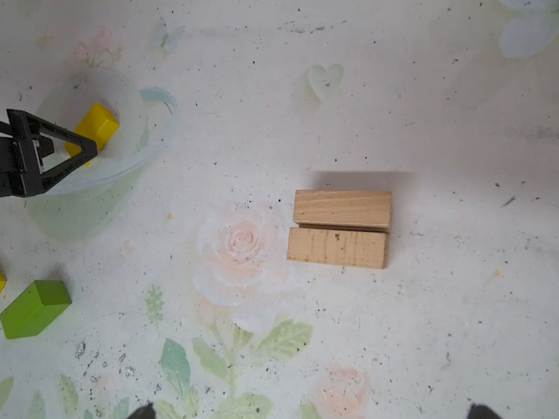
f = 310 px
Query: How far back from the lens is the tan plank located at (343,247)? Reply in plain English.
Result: Depth: 0.236 m.
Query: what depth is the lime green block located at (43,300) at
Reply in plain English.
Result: Roughly 0.324 m from the viewpoint.
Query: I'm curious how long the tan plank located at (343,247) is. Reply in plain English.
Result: My estimate is 0.075 m.
